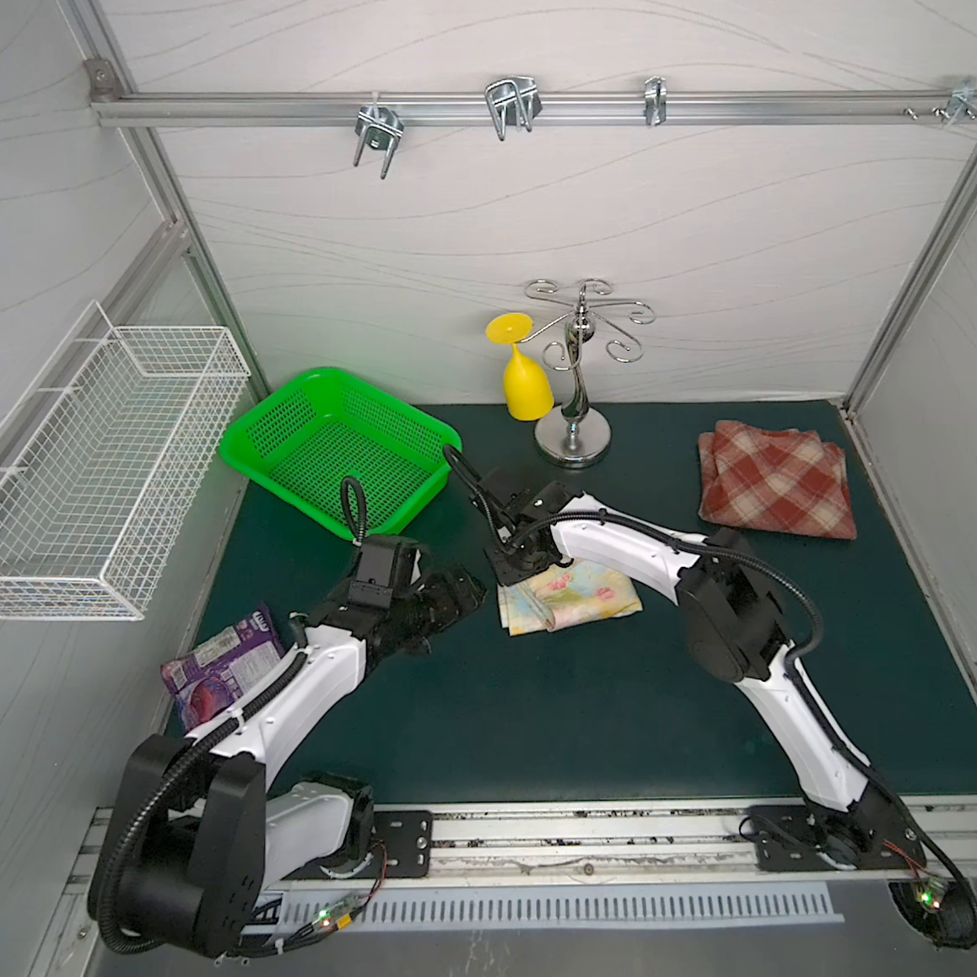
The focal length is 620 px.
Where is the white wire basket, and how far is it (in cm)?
(128, 427), 76.9 cm
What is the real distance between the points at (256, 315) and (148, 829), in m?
0.89
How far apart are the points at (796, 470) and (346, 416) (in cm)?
84.6
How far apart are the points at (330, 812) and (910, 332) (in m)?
1.17
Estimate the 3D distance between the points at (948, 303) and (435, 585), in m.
0.93
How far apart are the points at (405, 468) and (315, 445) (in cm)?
18.7
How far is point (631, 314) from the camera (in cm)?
97.5
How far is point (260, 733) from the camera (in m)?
0.46
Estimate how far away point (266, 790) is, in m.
0.43
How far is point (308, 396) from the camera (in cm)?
116.5
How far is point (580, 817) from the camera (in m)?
0.78
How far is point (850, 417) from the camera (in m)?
1.27
